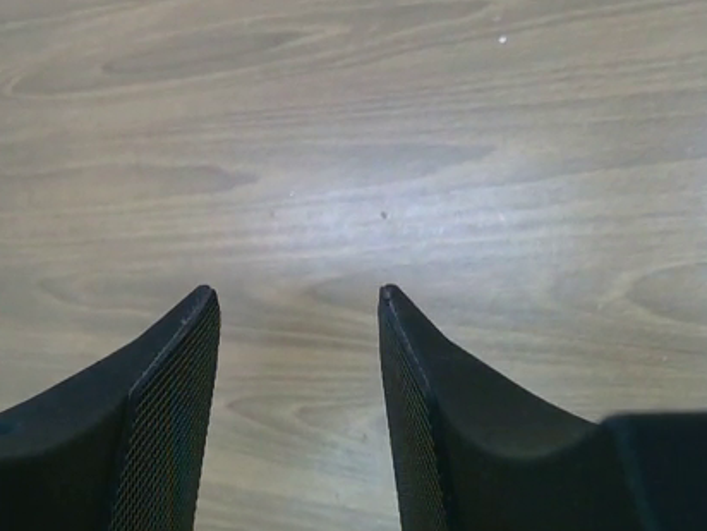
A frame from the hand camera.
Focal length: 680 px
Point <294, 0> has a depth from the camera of 14.6 inches.
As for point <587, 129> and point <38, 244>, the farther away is point <38, 244>.
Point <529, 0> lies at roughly 12.4 inches from the camera.
